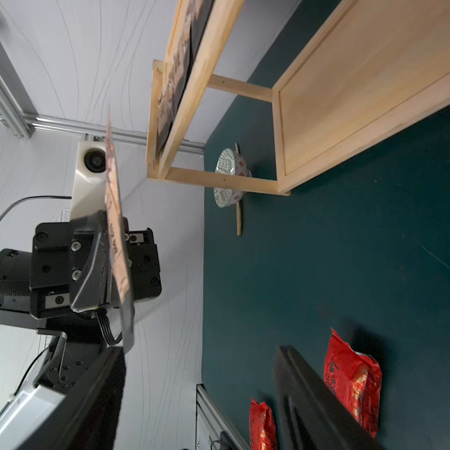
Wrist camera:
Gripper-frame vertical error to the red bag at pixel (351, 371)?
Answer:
149 mm down
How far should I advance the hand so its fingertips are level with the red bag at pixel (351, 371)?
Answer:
Roughly 99 mm
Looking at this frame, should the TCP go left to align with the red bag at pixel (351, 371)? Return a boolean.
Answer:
False
